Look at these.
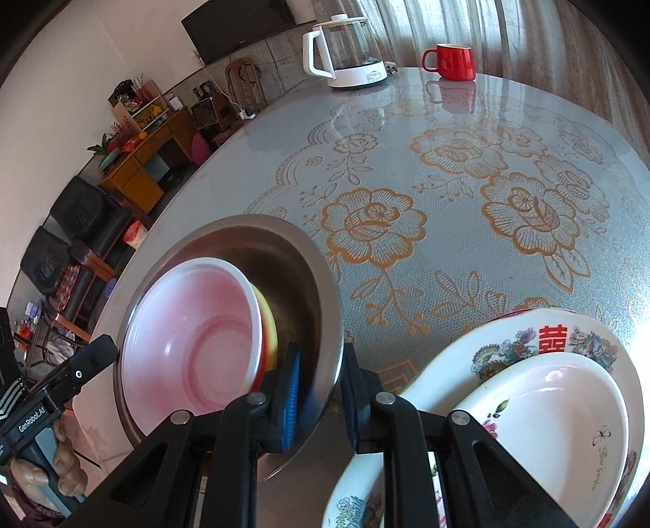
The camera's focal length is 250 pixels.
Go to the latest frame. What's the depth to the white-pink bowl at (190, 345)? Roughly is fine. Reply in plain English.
0.16 m, roughly.
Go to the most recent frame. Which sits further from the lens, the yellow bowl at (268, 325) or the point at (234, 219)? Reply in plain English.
Looks like the point at (234, 219).
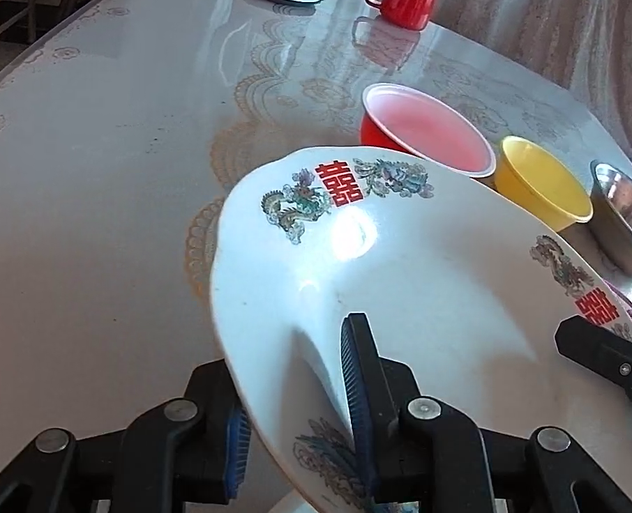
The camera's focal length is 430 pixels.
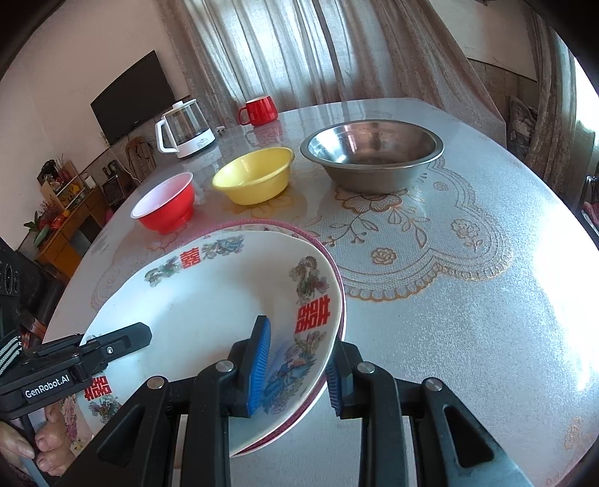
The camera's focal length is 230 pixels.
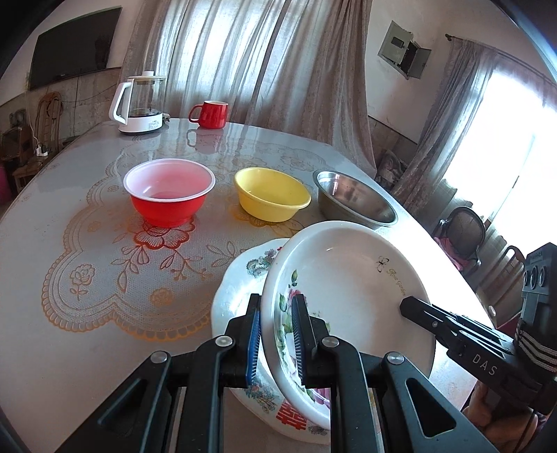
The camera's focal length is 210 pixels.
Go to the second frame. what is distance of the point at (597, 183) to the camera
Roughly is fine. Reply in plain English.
The point at (597, 183) sits about 0.38 m away.
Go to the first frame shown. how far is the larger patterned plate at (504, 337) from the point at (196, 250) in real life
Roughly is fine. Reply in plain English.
I get 0.20 m.
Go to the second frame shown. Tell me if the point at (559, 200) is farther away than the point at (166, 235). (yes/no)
Yes.
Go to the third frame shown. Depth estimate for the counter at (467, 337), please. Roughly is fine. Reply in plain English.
0.12 m, roughly.
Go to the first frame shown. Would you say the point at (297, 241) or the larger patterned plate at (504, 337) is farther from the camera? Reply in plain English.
It would be the point at (297, 241).
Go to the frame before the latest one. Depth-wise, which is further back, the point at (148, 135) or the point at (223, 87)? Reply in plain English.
That would be the point at (148, 135).
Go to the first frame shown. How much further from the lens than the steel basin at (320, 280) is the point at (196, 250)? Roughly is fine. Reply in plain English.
0.05 m behind.
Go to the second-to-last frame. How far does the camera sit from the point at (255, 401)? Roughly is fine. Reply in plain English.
Roughly 0.07 m.
